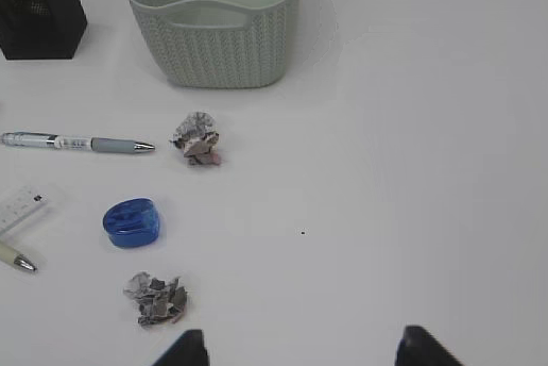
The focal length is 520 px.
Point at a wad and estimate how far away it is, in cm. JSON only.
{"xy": [156, 299], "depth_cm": 36.0}
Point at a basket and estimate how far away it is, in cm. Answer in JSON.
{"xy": [216, 38], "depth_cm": 46.7}
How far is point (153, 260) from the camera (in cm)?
40.6
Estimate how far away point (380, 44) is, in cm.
57.7
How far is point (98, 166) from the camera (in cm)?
46.7
